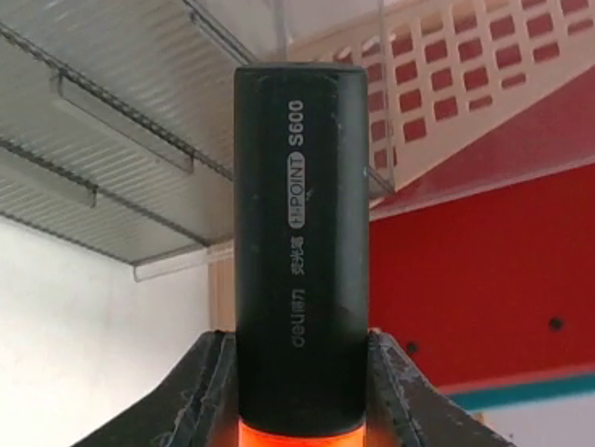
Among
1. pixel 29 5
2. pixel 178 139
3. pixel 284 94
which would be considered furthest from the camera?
pixel 178 139

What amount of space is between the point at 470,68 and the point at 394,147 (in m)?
0.065

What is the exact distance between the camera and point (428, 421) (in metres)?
0.092

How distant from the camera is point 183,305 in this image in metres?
0.422

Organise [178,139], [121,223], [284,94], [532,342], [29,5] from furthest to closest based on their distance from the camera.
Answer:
[532,342] > [121,223] > [178,139] > [29,5] > [284,94]

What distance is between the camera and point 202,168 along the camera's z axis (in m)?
0.289

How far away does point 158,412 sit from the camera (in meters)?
0.097

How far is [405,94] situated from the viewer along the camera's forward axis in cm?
42.8

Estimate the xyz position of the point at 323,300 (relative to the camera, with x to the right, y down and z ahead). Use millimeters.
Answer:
(5, 14, 125)

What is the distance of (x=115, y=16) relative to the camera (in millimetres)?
201

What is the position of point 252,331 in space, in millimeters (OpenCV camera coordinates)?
(-8, 20, 127)

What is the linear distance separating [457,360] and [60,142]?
261 mm

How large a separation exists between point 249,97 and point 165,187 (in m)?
0.188

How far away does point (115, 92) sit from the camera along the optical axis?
0.234 m

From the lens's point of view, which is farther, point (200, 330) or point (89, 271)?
point (200, 330)

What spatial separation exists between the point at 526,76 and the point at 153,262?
23.4cm

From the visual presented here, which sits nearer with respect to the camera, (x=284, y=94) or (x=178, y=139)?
(x=284, y=94)

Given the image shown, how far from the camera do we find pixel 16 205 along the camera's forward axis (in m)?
0.311

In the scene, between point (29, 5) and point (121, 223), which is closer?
point (29, 5)

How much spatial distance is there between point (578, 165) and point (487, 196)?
57 millimetres

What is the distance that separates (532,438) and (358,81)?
0.733m

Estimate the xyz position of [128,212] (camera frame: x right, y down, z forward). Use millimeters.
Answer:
(-77, -5, 322)

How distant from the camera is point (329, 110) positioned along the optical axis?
0.121 meters
